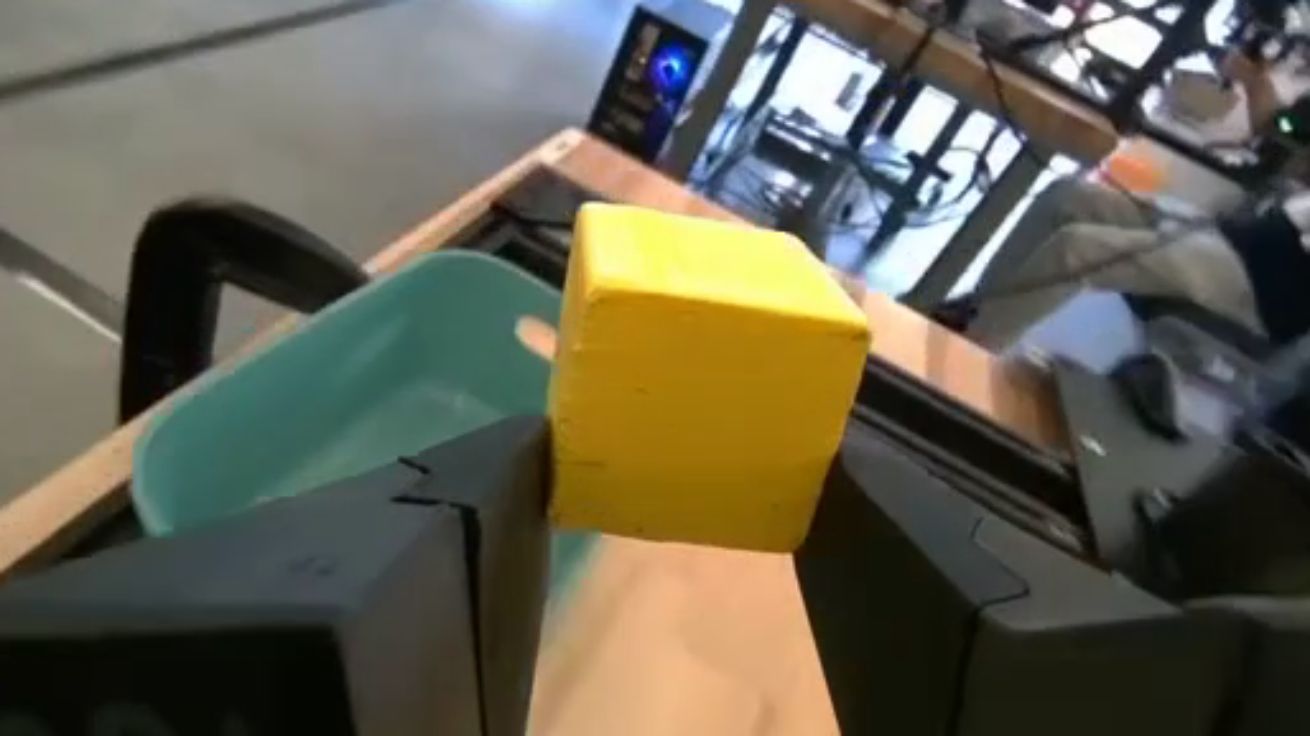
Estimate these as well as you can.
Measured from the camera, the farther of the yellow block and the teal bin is the teal bin.
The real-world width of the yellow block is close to 3.1 cm.
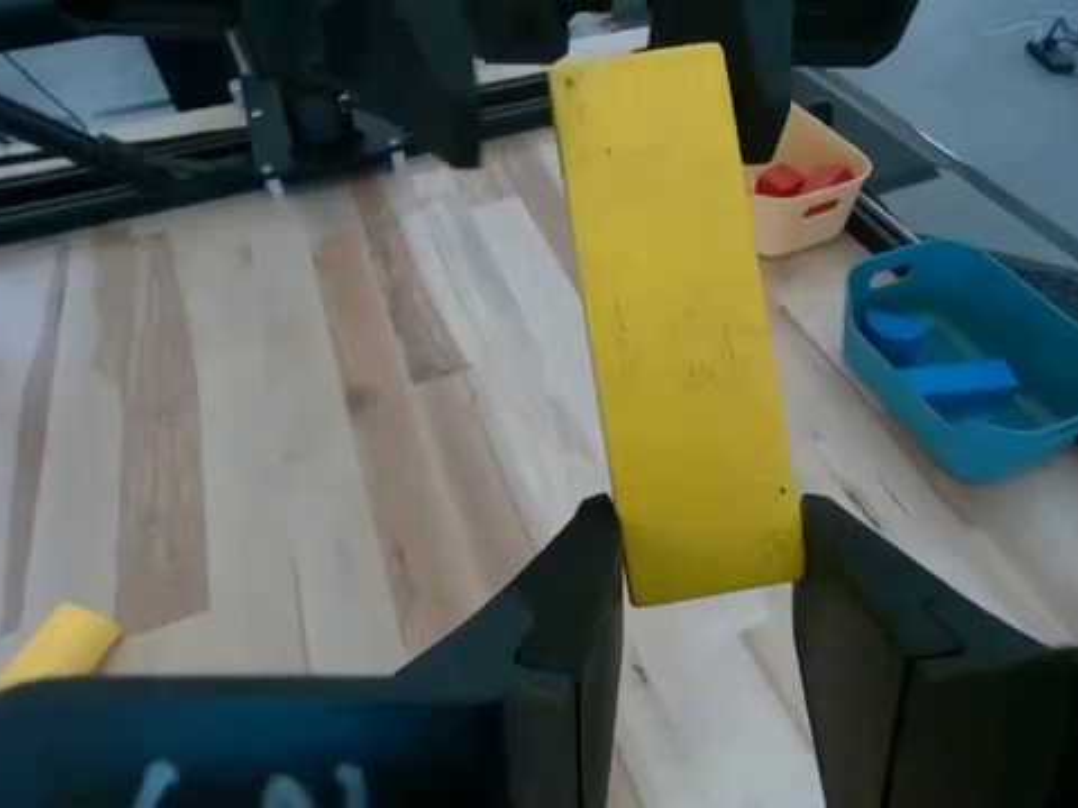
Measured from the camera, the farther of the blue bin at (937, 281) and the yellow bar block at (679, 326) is the blue bin.
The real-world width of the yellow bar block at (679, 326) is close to 2.5 cm.
